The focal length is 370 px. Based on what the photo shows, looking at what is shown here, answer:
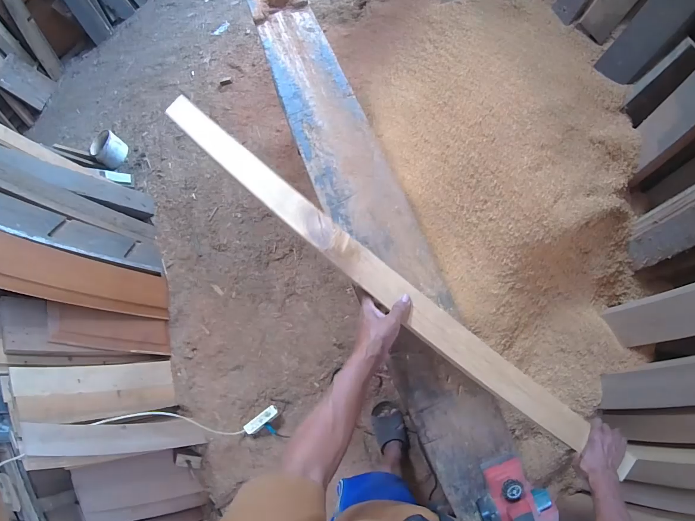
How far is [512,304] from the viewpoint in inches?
33.42

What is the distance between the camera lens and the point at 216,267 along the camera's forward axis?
1.541 metres

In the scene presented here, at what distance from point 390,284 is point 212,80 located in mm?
1878

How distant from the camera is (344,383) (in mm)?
533

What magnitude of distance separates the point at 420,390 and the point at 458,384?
7.8cm

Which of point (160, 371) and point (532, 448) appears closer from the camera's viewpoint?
point (532, 448)

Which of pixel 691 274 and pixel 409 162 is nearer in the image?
pixel 691 274

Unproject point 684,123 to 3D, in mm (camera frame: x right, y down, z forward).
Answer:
(737, -292, 506)

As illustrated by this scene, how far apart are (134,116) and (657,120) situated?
8.294ft

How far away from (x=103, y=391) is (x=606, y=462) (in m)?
1.579

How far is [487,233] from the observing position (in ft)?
2.765

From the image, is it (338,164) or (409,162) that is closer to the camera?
(338,164)

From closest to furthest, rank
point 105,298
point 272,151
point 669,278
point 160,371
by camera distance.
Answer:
point 669,278
point 105,298
point 160,371
point 272,151

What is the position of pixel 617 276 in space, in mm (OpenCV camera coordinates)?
(721, 57, 792)

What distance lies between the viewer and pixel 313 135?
85.0 centimetres

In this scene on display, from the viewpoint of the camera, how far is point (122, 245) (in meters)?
1.398

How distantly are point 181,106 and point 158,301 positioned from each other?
3.215 feet

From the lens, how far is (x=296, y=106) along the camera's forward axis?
0.872 metres

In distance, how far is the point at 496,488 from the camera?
1.939 ft

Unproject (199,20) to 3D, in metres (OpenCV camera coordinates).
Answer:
(-1.097, -1.666, 2.042)

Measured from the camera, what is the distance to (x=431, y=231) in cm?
94.5

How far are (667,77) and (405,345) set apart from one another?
87.4cm

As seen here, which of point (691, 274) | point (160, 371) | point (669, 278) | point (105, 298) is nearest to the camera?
point (691, 274)
